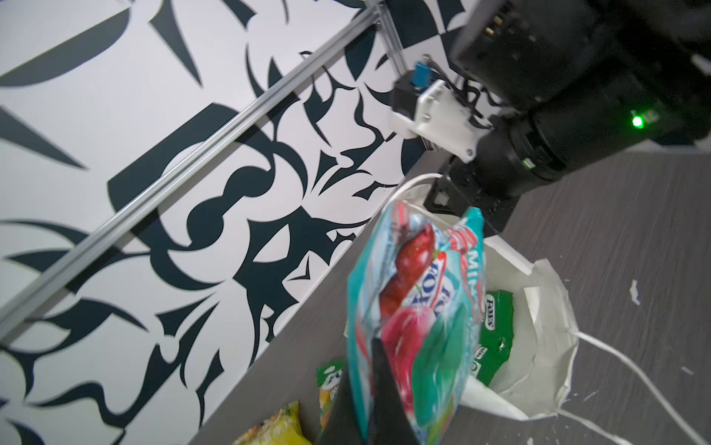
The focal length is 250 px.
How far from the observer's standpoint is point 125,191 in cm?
45.3

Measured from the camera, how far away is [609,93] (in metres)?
0.130

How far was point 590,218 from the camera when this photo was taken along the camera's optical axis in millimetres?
435

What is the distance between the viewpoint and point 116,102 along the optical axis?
0.428 meters

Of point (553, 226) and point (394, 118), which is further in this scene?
point (553, 226)

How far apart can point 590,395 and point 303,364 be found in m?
0.479

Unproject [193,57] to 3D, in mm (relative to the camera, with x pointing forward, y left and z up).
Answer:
(478, 331, 278)

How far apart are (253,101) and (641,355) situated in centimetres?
72.9

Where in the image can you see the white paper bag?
(547, 347)

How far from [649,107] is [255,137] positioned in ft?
2.002

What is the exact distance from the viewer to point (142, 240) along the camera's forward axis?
48.4 centimetres

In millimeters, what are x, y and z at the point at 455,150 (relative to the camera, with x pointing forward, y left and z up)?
(215, -79, 50)

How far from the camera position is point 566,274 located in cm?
39.6

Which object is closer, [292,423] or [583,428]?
[583,428]

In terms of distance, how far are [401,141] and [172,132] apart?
0.617 meters

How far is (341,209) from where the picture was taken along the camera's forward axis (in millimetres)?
740

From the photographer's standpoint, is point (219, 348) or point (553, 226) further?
point (219, 348)

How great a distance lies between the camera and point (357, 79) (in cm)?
70.5
